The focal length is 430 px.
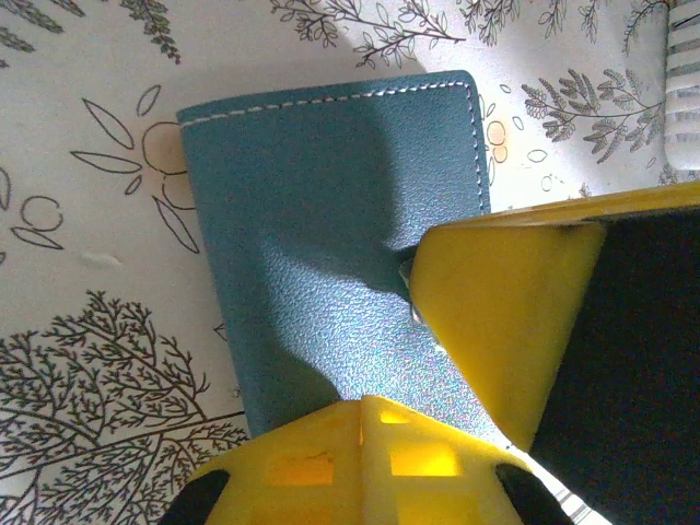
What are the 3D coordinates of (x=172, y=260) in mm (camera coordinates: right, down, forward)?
(-36, 0, 84)

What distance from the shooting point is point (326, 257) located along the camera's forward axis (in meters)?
0.09

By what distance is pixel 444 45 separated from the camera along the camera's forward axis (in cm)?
11.8

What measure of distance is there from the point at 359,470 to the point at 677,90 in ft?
0.73

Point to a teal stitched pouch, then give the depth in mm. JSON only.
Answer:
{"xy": [318, 219], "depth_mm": 83}

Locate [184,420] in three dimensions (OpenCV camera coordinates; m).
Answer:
(-0.035, 0.033, 0.088)

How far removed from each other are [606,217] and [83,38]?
87 mm

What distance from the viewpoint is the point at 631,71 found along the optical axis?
17.9 cm

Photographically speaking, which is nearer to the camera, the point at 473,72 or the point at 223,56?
the point at 223,56

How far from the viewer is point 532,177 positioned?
0.15m

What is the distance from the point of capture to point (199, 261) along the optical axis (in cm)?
8.6

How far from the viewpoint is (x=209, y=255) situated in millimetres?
80

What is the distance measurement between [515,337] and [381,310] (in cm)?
3.6

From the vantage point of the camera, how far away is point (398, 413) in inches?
3.23

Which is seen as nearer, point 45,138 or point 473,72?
point 45,138

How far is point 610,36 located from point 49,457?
21.9 cm

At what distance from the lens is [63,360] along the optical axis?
0.07 m
